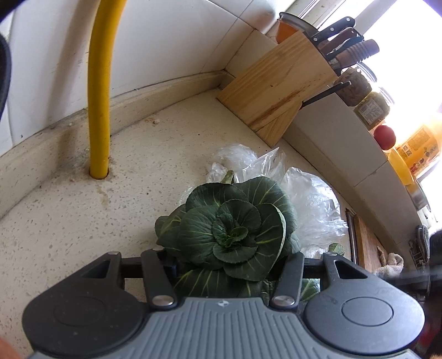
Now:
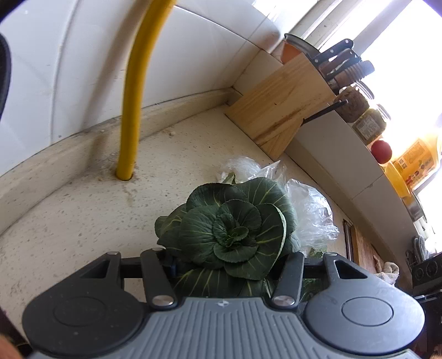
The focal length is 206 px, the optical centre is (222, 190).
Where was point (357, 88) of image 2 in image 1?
[359, 70]
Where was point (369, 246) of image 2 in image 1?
[373, 236]
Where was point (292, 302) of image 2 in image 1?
on the gripper
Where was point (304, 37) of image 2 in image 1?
[302, 16]
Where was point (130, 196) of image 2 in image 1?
[106, 197]
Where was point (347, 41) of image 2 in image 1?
[348, 18]
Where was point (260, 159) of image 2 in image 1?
[256, 146]
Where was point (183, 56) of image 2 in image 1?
[163, 34]
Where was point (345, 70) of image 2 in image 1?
[347, 49]
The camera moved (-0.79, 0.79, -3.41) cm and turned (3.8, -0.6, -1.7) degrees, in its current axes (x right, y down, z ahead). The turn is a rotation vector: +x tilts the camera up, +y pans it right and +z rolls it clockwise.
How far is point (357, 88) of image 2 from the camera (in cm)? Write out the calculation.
Match in image 1: (359, 70)
Lens distortion: too large to triangulate
Estimated depth ≈ 39.8 cm
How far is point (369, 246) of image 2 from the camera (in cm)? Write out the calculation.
Match in image 1: (373, 236)
Lens distortion: too large to triangulate
Estimated depth ≈ 44.9 cm
